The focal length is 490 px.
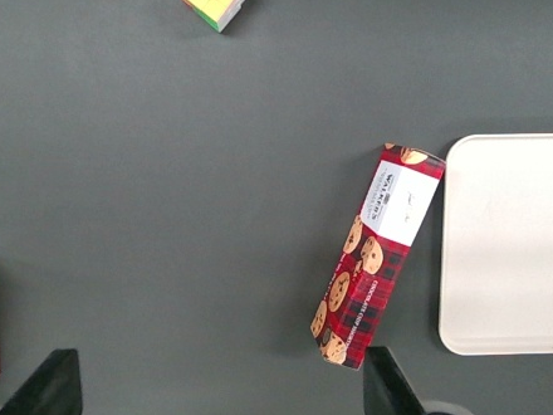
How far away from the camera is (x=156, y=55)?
0.530 meters

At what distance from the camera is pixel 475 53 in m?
0.549

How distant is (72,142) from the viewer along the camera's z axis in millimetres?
541

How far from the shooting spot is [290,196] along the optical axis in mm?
565

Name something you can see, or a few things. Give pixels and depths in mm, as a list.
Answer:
- pale pink tray (548, 242): 590 mm
- red cookie box (378, 253): 491 mm

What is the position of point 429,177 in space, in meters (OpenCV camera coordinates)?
(0.149, -0.029, 0.484)

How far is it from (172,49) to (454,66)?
1.034 ft

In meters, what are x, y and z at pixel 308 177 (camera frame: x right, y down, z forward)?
(0.036, -0.034, 0.563)

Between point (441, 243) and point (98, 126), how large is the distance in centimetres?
42.0

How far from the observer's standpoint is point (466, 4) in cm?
53.9

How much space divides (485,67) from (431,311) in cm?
29.0

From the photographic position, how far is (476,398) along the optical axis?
621 millimetres

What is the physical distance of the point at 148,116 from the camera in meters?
0.541

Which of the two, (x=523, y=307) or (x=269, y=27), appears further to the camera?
(x=523, y=307)

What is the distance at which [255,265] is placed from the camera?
1.894ft

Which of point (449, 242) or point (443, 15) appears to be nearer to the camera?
point (443, 15)

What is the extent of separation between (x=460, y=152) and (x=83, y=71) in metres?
0.436

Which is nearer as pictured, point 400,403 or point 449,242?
point 400,403
